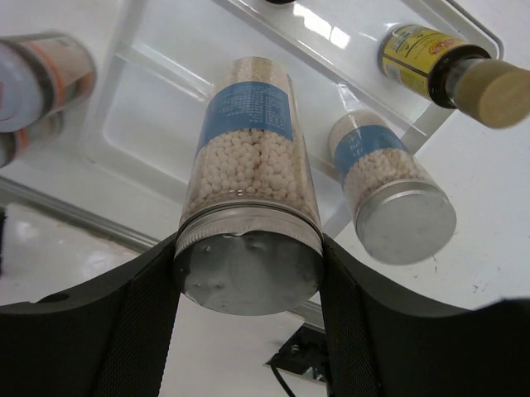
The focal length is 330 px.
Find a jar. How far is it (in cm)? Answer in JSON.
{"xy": [403, 214], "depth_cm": 18.9}
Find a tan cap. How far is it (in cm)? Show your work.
Position in the image: (492, 93)
Endpoints: (492, 59), (492, 127)
Span in the image = 127 - 59 = 68 px
Physical span ~ 3.4 cm
Distance from the camera = focal length * physical span / span in the image = 330 * 3.4 / 68 = 16.5 cm
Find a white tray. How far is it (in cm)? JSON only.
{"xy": [174, 45], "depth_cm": 28.1}
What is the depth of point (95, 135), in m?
0.330
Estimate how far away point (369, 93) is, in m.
0.297
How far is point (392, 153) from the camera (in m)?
0.225
